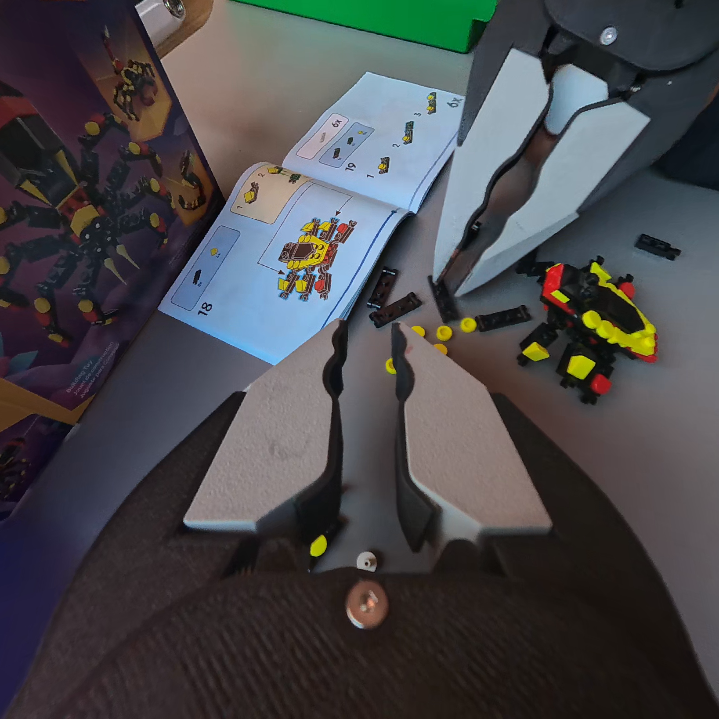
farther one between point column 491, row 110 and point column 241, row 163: Point column 241, row 163.
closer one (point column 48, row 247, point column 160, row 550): Point column 160, row 550.
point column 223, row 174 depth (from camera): 25 centimetres.
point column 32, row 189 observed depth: 13 centimetres.
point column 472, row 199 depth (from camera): 16 centimetres.
